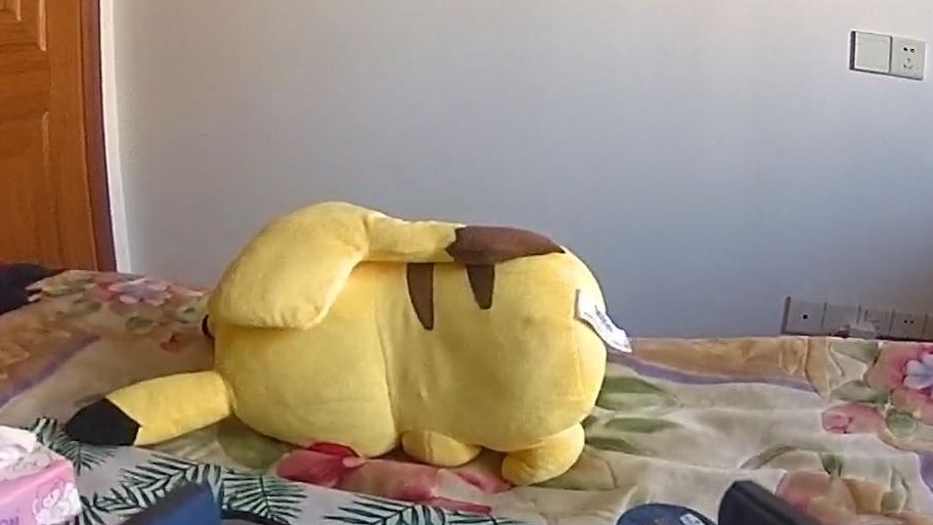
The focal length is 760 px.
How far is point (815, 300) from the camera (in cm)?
154.0
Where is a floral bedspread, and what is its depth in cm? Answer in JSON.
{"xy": [920, 436], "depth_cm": 69.8}
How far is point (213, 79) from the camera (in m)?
1.75
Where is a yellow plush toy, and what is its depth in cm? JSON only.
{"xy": [363, 330], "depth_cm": 67.5}
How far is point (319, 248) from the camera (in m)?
0.67
